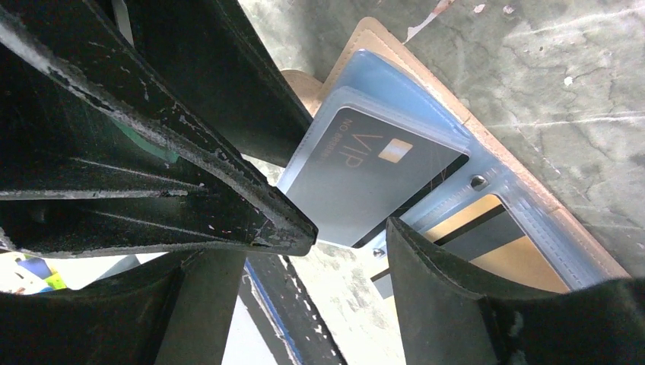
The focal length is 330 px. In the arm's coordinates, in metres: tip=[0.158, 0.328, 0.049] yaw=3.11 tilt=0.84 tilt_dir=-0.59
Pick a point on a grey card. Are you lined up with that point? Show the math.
Grey card: at (373, 163)
Going straight down, the gripper lands at: (333, 211)
Error right in the picture: about 0.023 m
Error up in the picture: about 0.033 m
Picture right, in the arm's axes = (cos(yaw), sin(yaw)) = (cos(3.11), sin(3.11)) = (-1.000, 0.032)
Picture up, in the arm's axes = (-sin(yaw), cos(yaw)) = (-0.032, -1.000)
Move = error right * picture right + error up * picture up = 0.023 * (-1.000, 0.032) + 0.033 * (-0.032, -1.000) = (-0.024, -0.032) m
Goal = tip + move = (0.158, 0.328) + (-0.024, -0.032) = (0.134, 0.296) m
Length of the move = sqrt((-0.024)^2 + (-0.032)^2) = 0.040 m
Lined up (within 0.02 m)? 0.040 >= 0.02, so no
